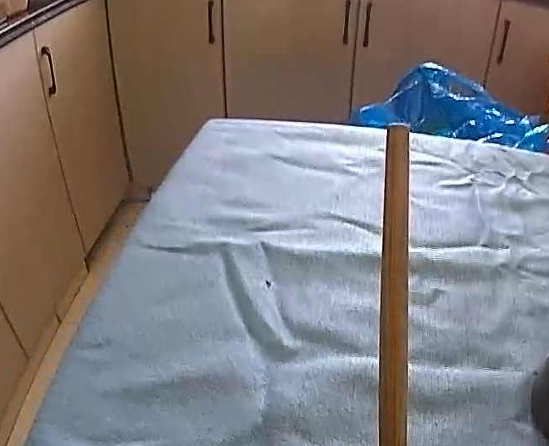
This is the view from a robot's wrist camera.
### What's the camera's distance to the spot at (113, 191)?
165 centimetres

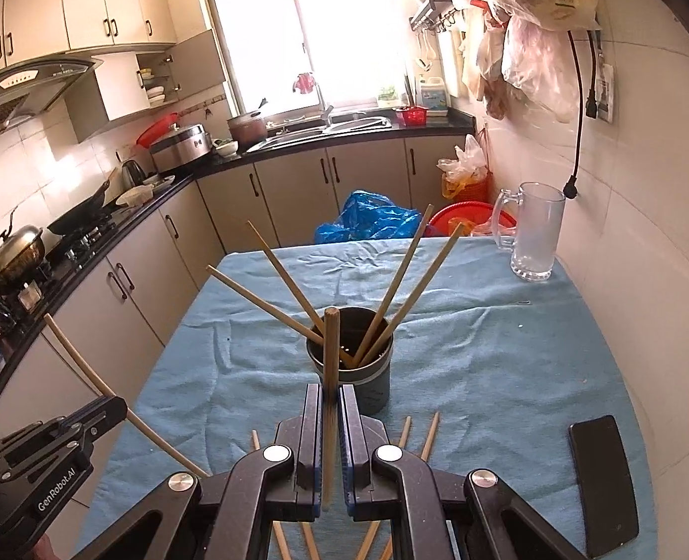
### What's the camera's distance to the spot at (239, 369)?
39 centimetres

